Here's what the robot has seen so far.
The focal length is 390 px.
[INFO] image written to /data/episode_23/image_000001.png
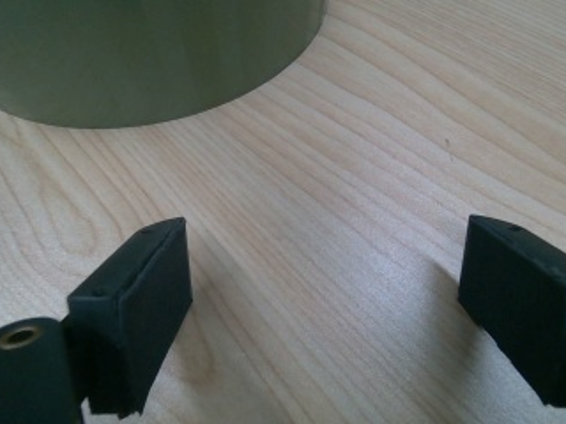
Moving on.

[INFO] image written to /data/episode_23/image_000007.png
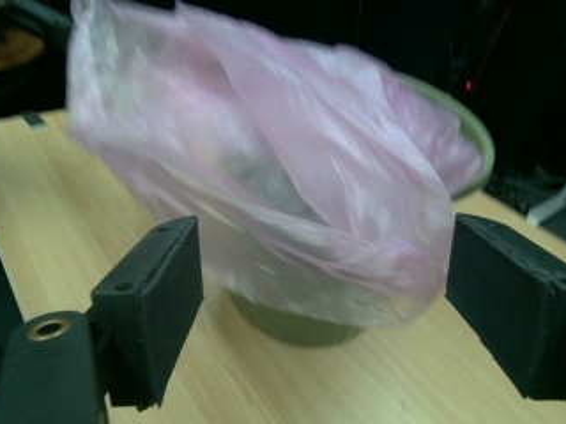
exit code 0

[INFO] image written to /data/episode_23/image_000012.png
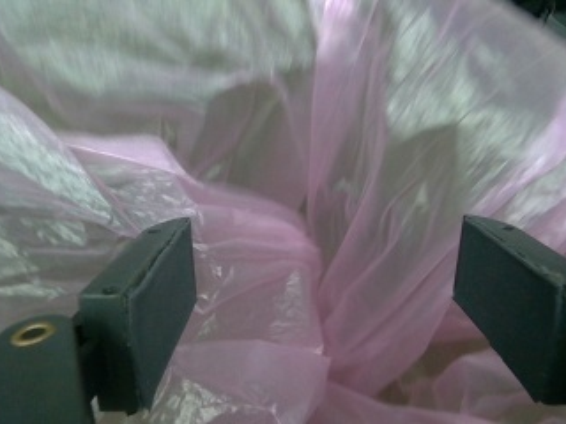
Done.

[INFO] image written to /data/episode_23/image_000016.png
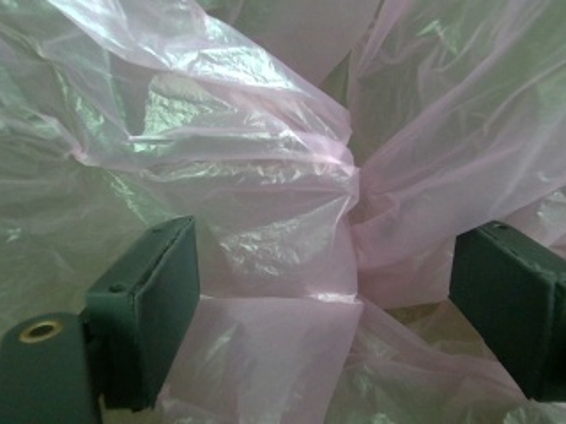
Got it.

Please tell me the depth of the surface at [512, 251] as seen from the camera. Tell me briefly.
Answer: I'd estimate 75 millimetres.
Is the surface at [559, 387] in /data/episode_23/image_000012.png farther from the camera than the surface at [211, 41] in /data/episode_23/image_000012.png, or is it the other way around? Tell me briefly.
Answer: I'd go with the surface at [211, 41] in /data/episode_23/image_000012.png.
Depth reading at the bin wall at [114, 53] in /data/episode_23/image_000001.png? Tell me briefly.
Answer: Its depth is about 108 millimetres.
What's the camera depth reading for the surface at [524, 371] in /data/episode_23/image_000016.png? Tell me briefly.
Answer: I'd say 70 millimetres.
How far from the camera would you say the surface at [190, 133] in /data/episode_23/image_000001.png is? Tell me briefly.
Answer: About 133 millimetres.
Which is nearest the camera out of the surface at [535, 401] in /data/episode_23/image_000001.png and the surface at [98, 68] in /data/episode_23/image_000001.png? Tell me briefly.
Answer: It looks like the surface at [535, 401] in /data/episode_23/image_000001.png is nearer.
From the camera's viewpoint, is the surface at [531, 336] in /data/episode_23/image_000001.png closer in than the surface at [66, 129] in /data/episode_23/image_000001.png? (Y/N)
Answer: Y
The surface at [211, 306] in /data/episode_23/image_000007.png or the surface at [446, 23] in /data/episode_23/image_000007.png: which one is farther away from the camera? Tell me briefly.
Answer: It's the surface at [446, 23] in /data/episode_23/image_000007.png.
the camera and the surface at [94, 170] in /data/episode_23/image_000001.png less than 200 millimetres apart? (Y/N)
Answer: Y
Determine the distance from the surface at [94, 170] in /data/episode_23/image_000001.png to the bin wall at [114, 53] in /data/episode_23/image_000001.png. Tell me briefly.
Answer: I get 38 millimetres.
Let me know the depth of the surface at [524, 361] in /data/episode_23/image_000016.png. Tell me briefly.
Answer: Estimated at 70 millimetres.
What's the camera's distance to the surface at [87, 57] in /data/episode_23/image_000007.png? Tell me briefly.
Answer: Looks like 239 millimetres.
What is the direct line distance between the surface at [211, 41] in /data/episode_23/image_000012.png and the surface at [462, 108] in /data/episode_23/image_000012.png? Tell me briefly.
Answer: Just about 75 millimetres.
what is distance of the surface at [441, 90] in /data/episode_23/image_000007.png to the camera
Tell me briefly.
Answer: The camera is 1889 millimetres from the surface at [441, 90] in /data/episode_23/image_000007.png.
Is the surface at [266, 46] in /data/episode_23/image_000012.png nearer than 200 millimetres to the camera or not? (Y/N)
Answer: Y
